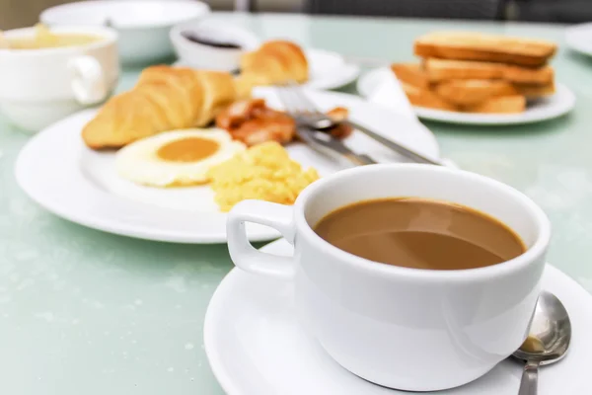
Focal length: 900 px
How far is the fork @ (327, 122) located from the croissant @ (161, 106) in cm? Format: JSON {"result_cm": 11.1}
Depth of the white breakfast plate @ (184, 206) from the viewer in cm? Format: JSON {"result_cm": 51.0}
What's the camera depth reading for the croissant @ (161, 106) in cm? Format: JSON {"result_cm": 59.8}
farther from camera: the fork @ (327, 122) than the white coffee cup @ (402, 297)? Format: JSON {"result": true}
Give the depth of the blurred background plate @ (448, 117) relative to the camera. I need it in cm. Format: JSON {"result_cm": 62.5}
